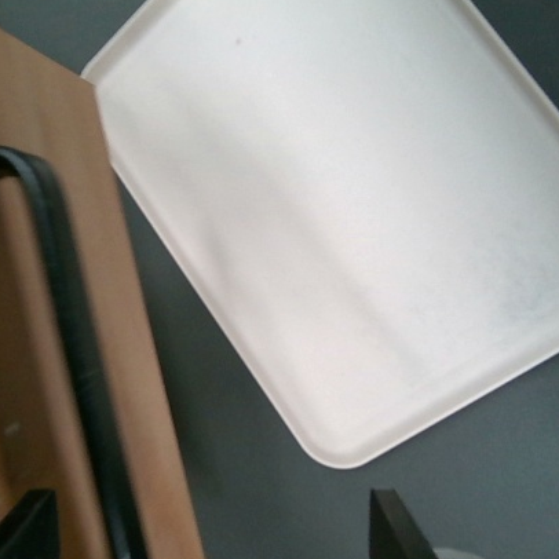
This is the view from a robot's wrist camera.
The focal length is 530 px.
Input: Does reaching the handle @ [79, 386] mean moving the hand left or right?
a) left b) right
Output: a)
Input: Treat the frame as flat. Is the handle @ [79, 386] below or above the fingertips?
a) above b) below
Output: a)
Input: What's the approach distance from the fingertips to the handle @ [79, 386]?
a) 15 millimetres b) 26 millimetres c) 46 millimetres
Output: b)
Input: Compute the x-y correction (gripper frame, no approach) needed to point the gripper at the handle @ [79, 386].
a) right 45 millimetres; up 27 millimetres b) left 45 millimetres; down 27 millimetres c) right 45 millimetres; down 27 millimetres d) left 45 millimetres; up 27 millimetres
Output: d)
